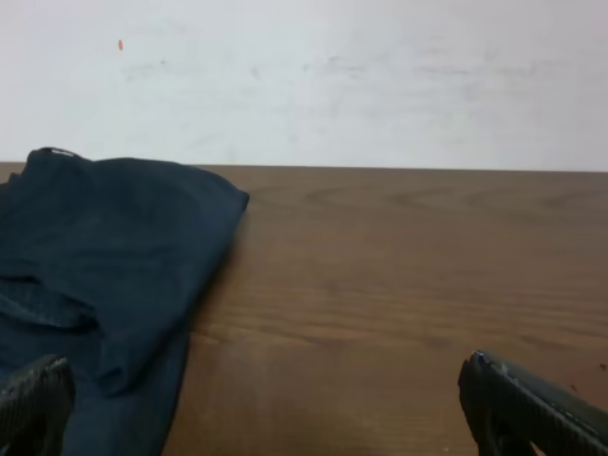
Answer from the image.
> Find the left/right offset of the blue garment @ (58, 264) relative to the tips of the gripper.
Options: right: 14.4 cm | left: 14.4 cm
left: 14.4 cm
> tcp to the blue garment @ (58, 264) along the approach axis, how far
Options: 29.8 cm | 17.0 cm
17.0 cm
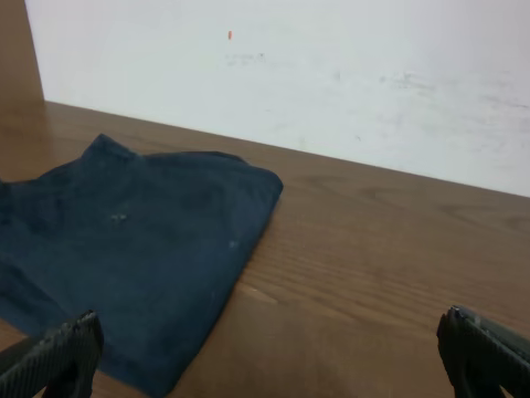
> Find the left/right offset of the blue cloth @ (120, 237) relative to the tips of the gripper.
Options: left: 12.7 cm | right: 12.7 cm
left: 12.7 cm
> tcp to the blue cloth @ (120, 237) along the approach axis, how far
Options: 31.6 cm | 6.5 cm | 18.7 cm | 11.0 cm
18.7 cm
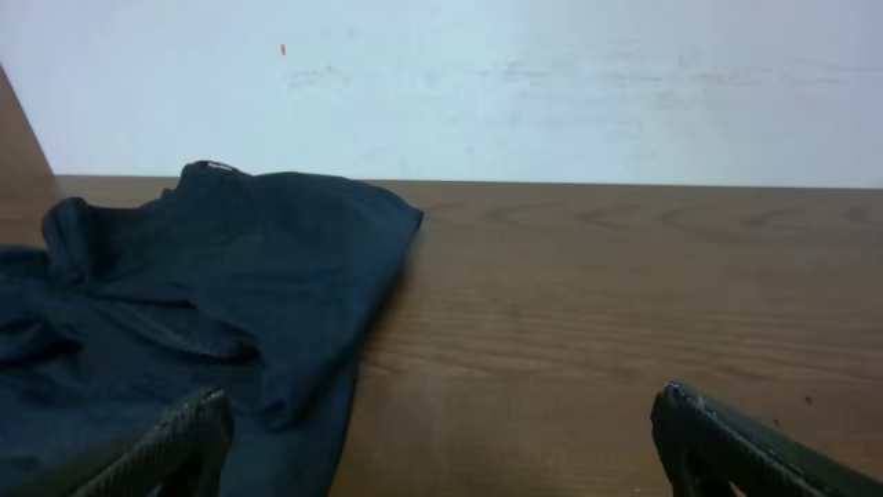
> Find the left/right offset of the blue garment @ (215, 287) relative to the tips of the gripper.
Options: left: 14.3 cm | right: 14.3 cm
left: 14.3 cm
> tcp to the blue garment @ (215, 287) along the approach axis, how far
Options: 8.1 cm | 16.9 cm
16.9 cm
